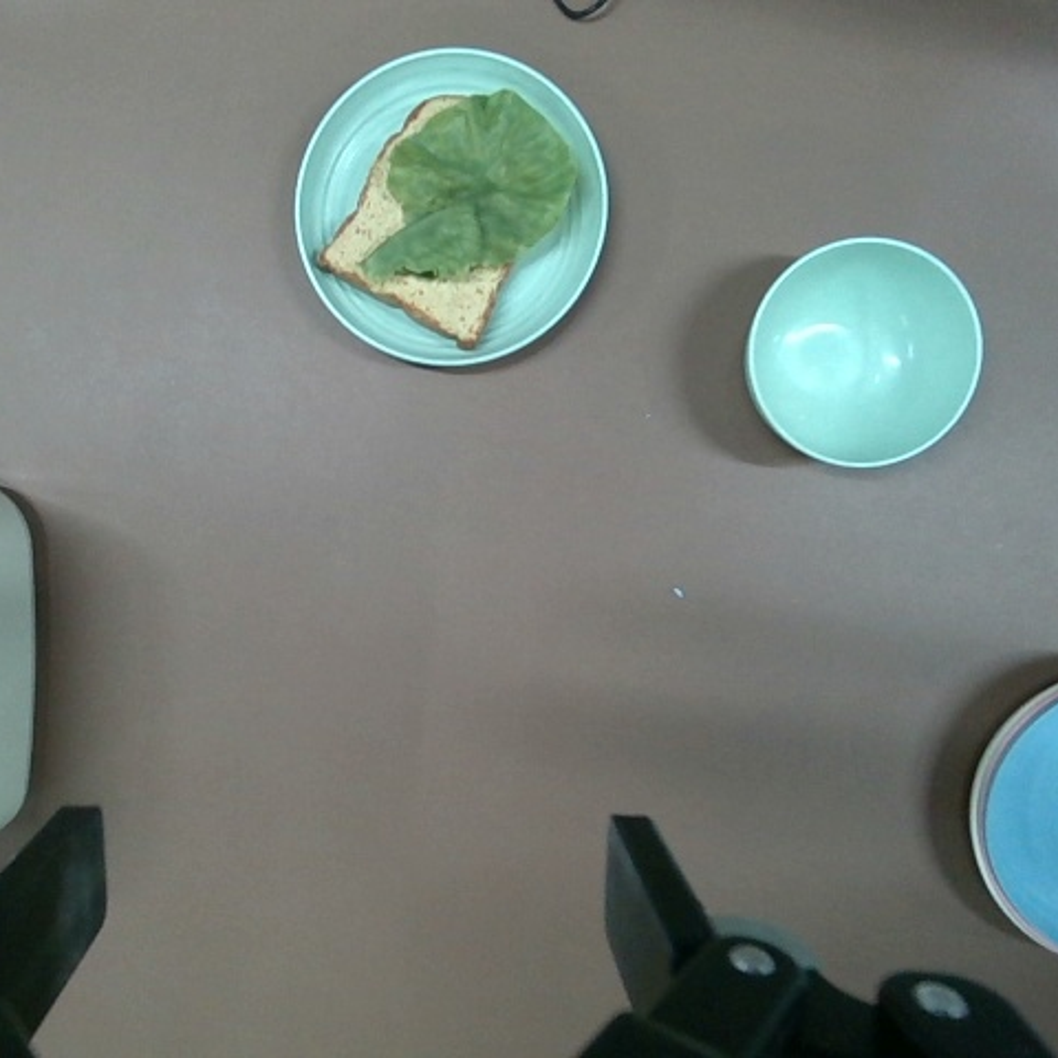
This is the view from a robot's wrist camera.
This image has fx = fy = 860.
1. Please report the distance between the lens and the blue plate at <547, 281>. (Unit: inches)
The blue plate at <547, 281> sits about 21.8in away.
2. How wide does the blue plate at <547, 281> measure? (Unit: inches)
7.8in wide.
